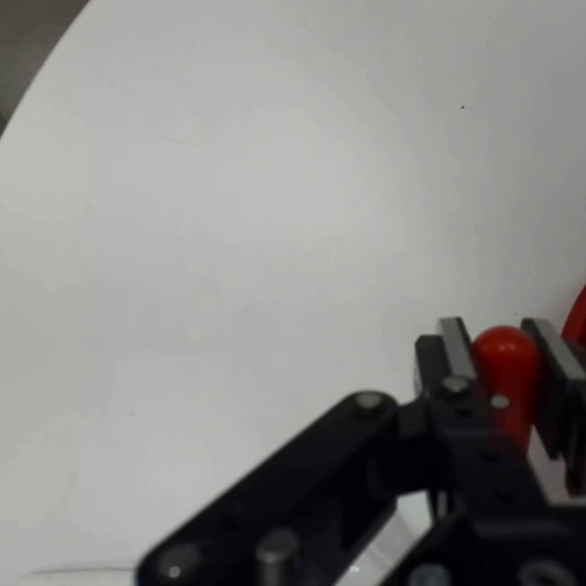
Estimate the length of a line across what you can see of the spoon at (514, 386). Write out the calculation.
Physical size ≈ 3.0 cm
Edges: (499, 325), (528, 438)
Size in pixels = √((528 - 499)² + (438 - 325)²) = 117 px
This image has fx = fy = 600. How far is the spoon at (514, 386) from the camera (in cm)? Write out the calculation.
Distance = focal length × physical size / size in pixels = 600 × 3.0 / 117 = 15.4 cm
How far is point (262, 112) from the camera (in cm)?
32.7
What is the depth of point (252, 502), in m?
0.09
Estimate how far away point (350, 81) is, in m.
0.31
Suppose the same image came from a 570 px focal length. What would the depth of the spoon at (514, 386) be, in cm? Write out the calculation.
Distance = focal length × physical size / size in pixels = 570 × 3.0 / 117 = 14.6 cm
